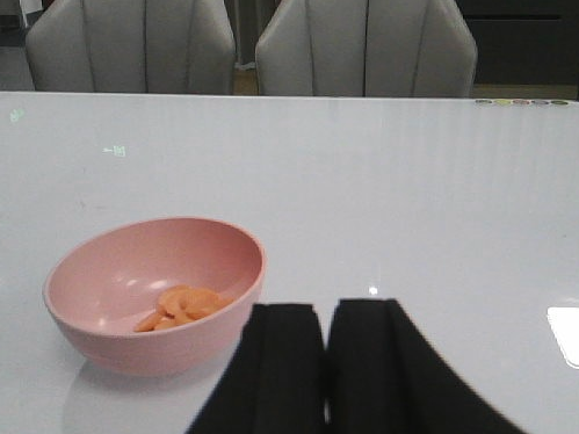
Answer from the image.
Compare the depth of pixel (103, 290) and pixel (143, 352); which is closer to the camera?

pixel (143, 352)

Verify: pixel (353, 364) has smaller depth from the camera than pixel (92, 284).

yes

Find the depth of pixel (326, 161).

~0.675 meters

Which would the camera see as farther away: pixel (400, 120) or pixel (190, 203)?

pixel (400, 120)

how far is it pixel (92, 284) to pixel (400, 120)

~0.524 meters

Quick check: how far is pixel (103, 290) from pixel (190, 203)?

~0.180 meters

